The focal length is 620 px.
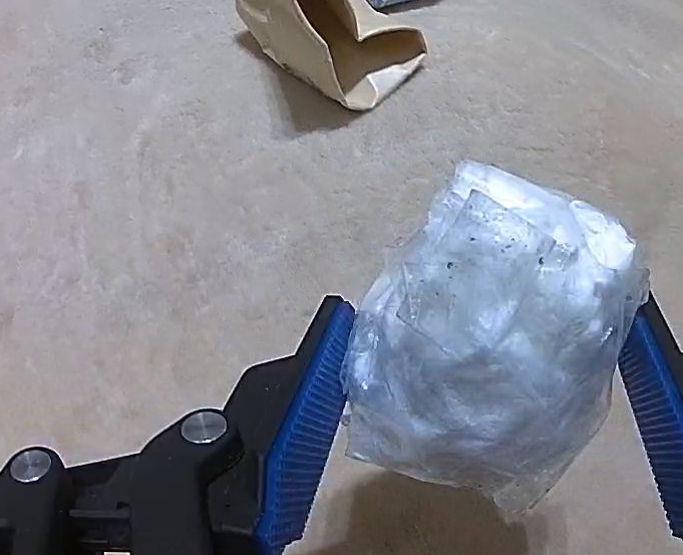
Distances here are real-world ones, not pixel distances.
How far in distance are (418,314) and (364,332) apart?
0.015 metres

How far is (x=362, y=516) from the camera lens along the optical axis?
0.183m

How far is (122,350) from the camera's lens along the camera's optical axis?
0.210 meters

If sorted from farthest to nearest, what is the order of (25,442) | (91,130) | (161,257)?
(91,130)
(161,257)
(25,442)

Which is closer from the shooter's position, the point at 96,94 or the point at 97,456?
the point at 97,456

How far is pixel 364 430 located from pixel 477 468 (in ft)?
0.068

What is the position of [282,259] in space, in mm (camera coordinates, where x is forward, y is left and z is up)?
(230, 22, 6)

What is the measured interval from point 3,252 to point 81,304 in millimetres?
46

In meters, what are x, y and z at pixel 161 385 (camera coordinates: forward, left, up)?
(0.204, 0.062, -0.038)

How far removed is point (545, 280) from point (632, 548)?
0.137m

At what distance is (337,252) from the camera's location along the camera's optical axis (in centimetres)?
23.2

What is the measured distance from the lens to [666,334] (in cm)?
9.5

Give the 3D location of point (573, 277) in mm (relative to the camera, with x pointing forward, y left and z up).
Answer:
(93, -36, -1)

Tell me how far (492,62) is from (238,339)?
0.177 meters

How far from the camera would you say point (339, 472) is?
191 mm

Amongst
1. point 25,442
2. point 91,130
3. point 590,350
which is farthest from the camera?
point 91,130

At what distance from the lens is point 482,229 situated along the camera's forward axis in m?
0.091

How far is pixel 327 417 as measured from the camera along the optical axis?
10.4 cm

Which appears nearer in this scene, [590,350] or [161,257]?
[590,350]

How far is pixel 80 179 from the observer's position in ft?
0.812

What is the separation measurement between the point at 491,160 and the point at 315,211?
0.076m

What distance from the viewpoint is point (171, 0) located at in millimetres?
312

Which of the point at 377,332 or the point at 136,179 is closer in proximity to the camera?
the point at 377,332
